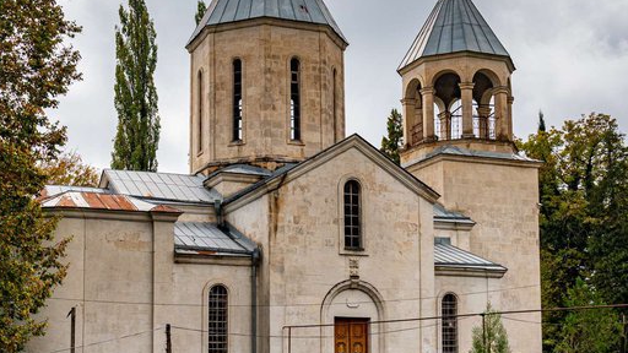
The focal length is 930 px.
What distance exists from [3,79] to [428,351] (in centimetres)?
1276

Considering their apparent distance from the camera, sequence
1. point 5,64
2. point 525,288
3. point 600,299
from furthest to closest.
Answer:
point 600,299 > point 525,288 > point 5,64

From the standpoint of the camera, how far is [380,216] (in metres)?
23.1

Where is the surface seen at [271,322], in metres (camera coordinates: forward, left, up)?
(21.44, 0.97, -3.37)

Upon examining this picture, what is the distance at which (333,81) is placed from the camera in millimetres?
25932

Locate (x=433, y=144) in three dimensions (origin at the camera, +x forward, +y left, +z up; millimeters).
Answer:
(28309, -3613, 983)

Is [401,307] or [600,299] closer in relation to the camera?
[401,307]

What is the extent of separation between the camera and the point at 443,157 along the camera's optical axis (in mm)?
27565

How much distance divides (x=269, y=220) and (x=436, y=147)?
812 centimetres

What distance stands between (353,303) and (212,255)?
3.64 meters

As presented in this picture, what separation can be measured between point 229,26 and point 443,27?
7248 mm

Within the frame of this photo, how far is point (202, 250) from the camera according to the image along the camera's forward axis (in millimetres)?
21761

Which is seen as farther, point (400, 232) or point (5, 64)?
point (400, 232)

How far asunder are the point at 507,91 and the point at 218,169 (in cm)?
936

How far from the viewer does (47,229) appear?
53.2ft

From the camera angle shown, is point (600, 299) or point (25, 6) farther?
point (600, 299)

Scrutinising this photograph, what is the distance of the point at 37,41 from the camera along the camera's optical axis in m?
15.4

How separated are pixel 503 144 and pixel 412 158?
278cm

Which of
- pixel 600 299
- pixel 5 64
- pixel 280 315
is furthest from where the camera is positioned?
pixel 600 299

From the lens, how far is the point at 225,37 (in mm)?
25373

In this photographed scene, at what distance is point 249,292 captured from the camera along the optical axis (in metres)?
22.3

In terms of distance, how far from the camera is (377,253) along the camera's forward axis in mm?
22887

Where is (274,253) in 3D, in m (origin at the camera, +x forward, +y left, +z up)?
(21.75, 0.93, -1.79)
